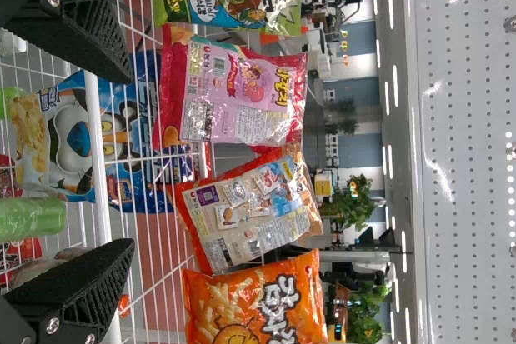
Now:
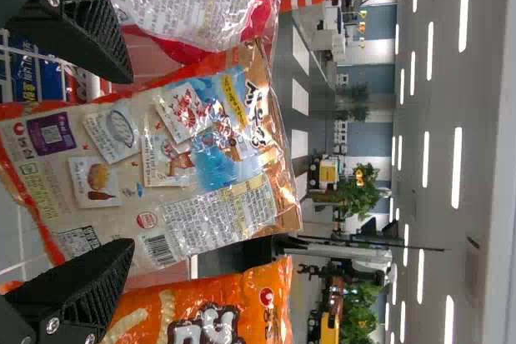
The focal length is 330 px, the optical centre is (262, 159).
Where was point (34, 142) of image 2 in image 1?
[200, 199]
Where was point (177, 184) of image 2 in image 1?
[264, 214]
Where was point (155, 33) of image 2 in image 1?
[251, 144]
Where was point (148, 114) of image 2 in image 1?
[250, 182]
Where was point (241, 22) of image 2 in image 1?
[286, 131]
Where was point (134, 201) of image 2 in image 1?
[244, 224]
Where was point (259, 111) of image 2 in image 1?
[299, 175]
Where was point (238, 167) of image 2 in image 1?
[291, 203]
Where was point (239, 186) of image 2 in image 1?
[292, 213]
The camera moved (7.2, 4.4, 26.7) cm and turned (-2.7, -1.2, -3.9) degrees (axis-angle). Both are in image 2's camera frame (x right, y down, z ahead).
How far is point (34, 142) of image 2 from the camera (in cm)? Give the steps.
Match in image 1: (200, 199)
Lens distortion: small
Corrected for the turn = (200, 199) rotated by (2.7, 1.2, 3.9) degrees = (205, 179)
Shift in x = 205 - 34 = 171 px
Pixels from centre = 205 - 262 = -57 px
Depth = (focal length · move right - pixels from centre · move ahead) / shift = (330 · 7.2 - (-57) · 26.7) / 171 = (2376 - (-1521.9)) / 171 = 3897.9 / 171 = 22.8 cm
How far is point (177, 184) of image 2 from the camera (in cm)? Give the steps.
Match in image 1: (264, 214)
Lens distortion: small
Corrected for the turn = (264, 214) rotated by (2.7, 1.2, 3.9) degrees = (268, 198)
Shift in x = 268 - 177 = 91 px
Pixels from centre = 268 - 262 = 6 px
Depth = (focal length · move right - pixels from centre · move ahead) / shift = (330 · 7.2 - 6 · 26.7) / 91 = (2376 - 160.2) / 91 = 2215.8 / 91 = 24.3 cm
